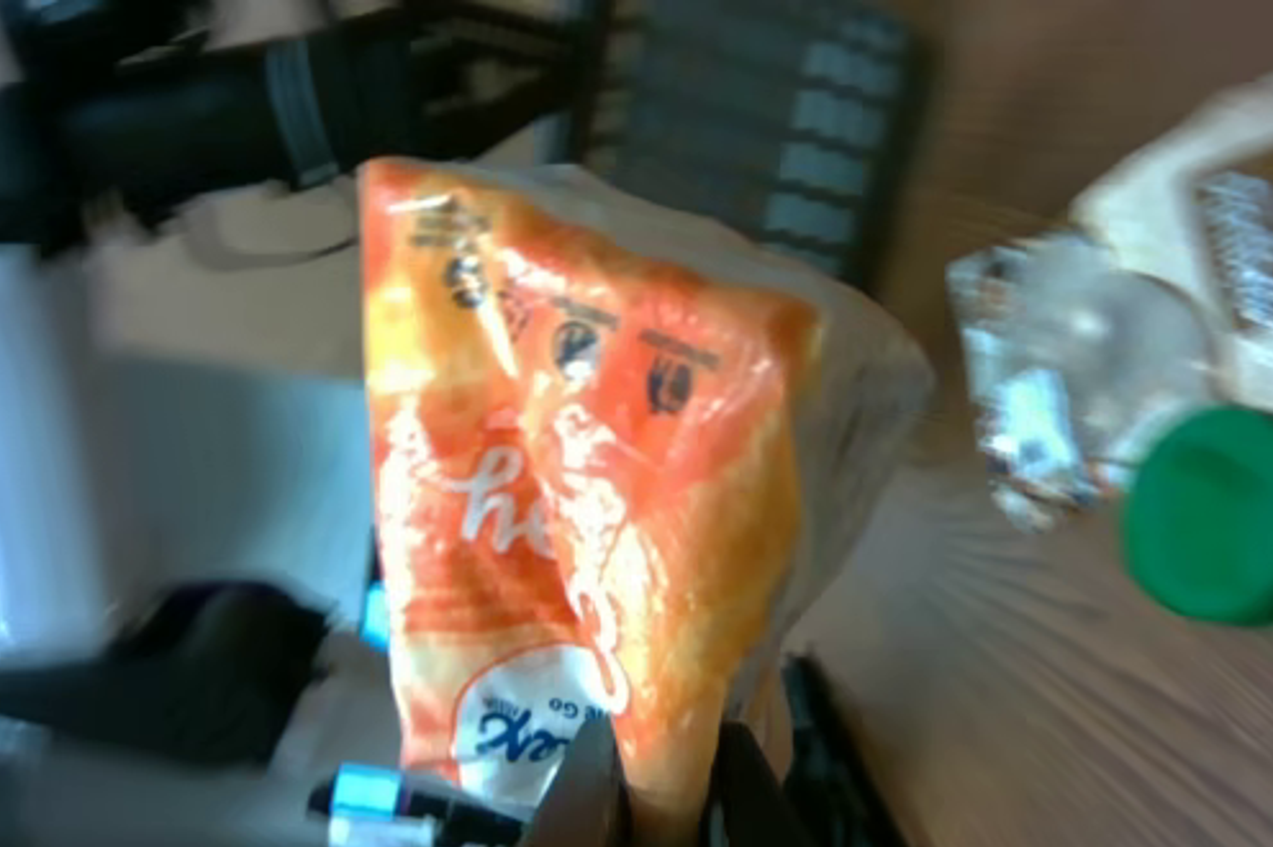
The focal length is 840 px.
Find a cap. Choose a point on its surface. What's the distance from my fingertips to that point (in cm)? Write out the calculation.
Where the fingertips would meet: at (689, 764), depth ≈ 9.5 cm
Cap: at (1243, 527), depth ≈ 23.1 cm
Forward = object depth − fingertip depth = 23.1 − 9.5 = 13.6 cm
Right of the fingertips ≈ 15.5 cm
Down from the fingertips ≈ -1.6 cm
Straight-line distance = √(forward² + right² + down²) = √(13.6² + 15.5² + (-1.6)²) = 20.7 cm
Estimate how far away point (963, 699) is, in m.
0.465
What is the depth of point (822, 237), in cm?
62.3
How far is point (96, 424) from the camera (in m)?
0.365
